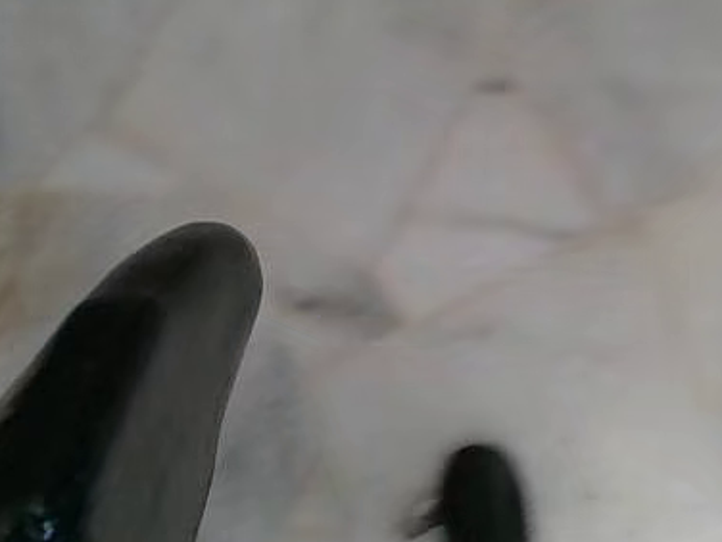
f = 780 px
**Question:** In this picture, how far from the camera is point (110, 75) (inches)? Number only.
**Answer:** 31.8

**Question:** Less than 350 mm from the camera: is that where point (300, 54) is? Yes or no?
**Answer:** No.

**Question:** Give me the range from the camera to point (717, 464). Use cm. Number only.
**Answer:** 60.6

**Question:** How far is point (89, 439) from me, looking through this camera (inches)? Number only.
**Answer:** 2.3

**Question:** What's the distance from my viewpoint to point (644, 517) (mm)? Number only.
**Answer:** 617

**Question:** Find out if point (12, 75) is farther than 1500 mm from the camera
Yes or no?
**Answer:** No.

